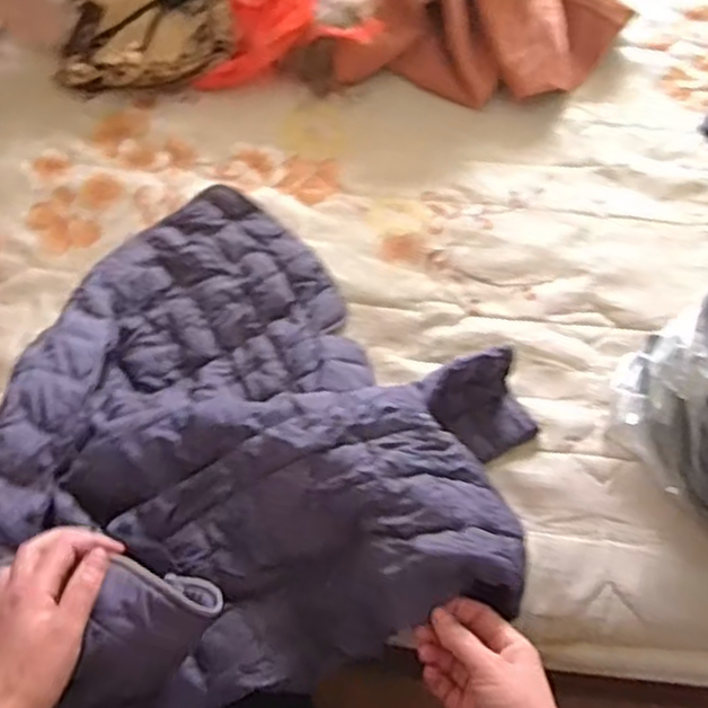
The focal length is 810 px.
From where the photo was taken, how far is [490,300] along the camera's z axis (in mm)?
853

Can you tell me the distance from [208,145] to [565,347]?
48.5 cm

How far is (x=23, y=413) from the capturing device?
634 mm

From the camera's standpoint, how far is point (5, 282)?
860 mm

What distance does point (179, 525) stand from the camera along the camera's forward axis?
63.4 cm

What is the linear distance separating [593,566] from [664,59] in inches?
28.16

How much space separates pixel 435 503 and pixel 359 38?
62.0 centimetres

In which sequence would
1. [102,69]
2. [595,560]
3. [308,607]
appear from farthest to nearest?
[102,69], [595,560], [308,607]

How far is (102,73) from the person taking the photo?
3.267ft

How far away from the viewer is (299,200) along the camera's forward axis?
91.7 cm

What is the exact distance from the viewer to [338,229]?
2.946 ft

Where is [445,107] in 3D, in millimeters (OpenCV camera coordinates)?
(113, -305, 1004)

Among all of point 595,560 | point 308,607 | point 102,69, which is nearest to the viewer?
point 308,607

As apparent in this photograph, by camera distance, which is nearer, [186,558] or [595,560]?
[186,558]

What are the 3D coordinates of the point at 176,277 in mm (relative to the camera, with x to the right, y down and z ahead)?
(-188, -81, 855)

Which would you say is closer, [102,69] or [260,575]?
[260,575]

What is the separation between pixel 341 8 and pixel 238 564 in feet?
2.295

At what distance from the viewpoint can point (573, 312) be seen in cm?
84.7

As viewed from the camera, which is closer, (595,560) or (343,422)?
(343,422)

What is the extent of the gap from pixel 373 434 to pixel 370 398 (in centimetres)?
4.5

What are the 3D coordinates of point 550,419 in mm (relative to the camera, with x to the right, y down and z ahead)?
(182, 61, 760)

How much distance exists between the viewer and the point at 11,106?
3.229ft

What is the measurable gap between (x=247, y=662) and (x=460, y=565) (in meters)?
0.165
